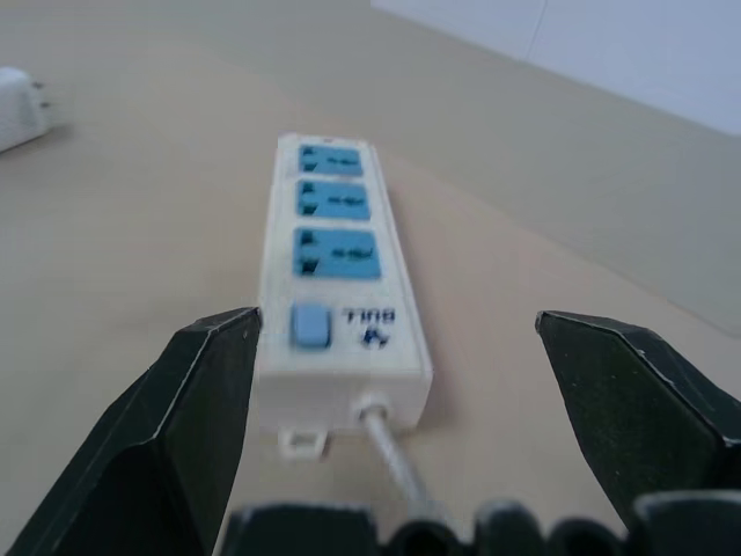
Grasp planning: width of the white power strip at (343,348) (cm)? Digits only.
6.2
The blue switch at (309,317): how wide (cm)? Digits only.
1.4
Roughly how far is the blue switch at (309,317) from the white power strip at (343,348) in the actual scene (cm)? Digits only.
1.6
